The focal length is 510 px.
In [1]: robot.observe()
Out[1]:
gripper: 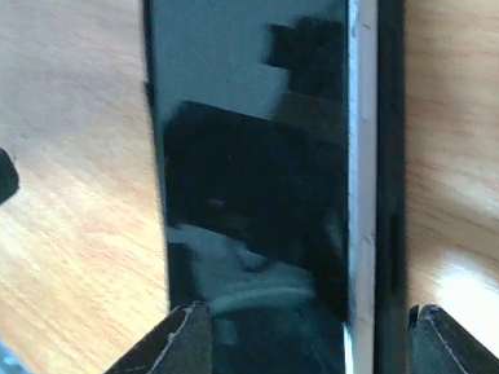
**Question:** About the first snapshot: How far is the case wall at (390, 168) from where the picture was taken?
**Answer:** Estimated at 10.9 cm.

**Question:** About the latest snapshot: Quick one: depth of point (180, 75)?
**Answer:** It's 14.3 cm away.

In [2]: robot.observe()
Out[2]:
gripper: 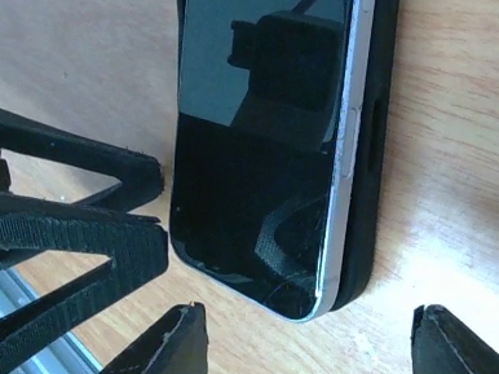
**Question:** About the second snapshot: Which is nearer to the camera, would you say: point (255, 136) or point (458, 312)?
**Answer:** Should be point (458, 312).

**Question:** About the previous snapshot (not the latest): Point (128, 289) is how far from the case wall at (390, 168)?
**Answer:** The distance is about 12.7 cm.

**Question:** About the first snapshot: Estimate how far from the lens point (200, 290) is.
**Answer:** The camera is 15.4 cm from point (200, 290).

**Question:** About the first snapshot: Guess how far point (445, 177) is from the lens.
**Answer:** It's about 10.7 cm away.

